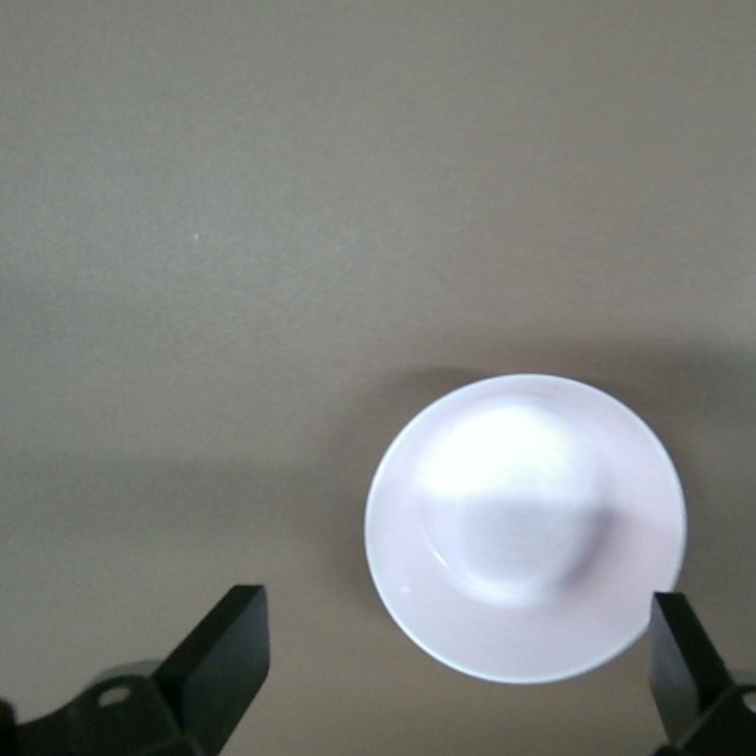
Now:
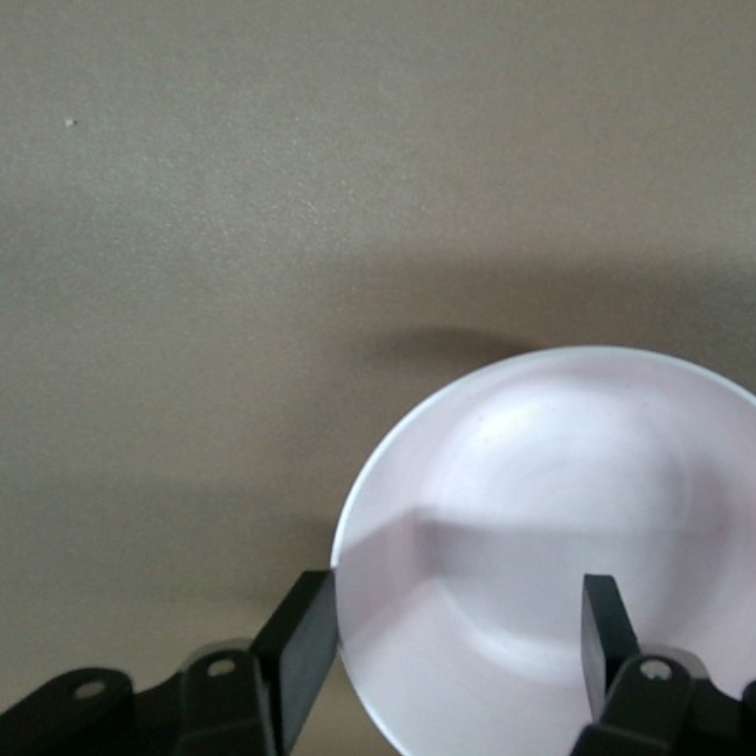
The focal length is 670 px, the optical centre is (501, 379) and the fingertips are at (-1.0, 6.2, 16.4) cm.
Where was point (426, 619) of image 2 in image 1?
[419, 559]
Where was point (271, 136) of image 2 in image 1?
[322, 244]
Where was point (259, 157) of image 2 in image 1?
[313, 258]
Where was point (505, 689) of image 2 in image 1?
[470, 609]
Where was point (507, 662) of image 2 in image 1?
[470, 591]
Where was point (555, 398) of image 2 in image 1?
[503, 412]
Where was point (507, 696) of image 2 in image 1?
[471, 613]
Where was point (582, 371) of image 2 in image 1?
[518, 393]
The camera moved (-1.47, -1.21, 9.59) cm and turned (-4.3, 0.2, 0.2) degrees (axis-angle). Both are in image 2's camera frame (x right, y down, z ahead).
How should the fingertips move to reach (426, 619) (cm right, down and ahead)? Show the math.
In image 1: (419, 559)
Lens distortion: small
Without the rotation = (419, 559) rotated by (4.3, -0.2, -0.2) degrees = (419, 506)
Shift in y = 506 − 619 = -113 px
Pixels from centre = 506 − 379 = 127 px
Depth = (focal length × move down − pixels from centre × move ahead) ÷ shift = (670 × (-1.21) − 127 × 9.59) ÷ (-113) = (-810.7 − 1217.93) ÷ (-113) = -2028.63 ÷ (-113) = 18.0 cm
Right of the camera = (x − centre x) × depth ÷ focal length = (426 − 501) × 18.0 ÷ 670 = -2.0 cm
Down from the camera = (y − centre y) × depth ÷ focal length = (619 − 379) × 18.0 ÷ 670 = 6.4 cm
Offset = (right, down, depth) − fingertips = (-2.0, 6.4, 18.0) − (-1.0, 6.2, 16.4) = (-1.0, 0.2, 1.6) cm
Between the fingers? no
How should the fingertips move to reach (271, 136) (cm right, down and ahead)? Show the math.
In image 1: (322, 244)
Lens distortion: small
Without the rotation = (322, 244) rotated by (4.3, -0.2, -0.2) degrees = (316, 191)
Shift in y = 191 − 136 = 55 px
Pixels from centre = 191 − 379 = -188 px
Depth = (focal length × move down − pixels from centre × move ahead) ÷ shift = (670 × (-1.21) − (-188) × 9.59) ÷ 55 = (-810.7 − (-1802.92)) ÷ 55 = 992.22 ÷ 55 = 18.0 cm
Right of the camera = (x − centre x) × depth ÷ focal length = (271 − 501) × 18.0 ÷ 670 = -6.2 cm
Down from the camera = (y − centre y) × depth ÷ focal length = (136 − 379) × 18.0 ÷ 670 = -6.5 cm
Offset = (right, down, depth) − fingertips = (-6.2, -6.5, 18.0) − (-1.0, 6.2, 16.4) = (-5.2, -12.7, 1.6) cm
Between the fingers? no
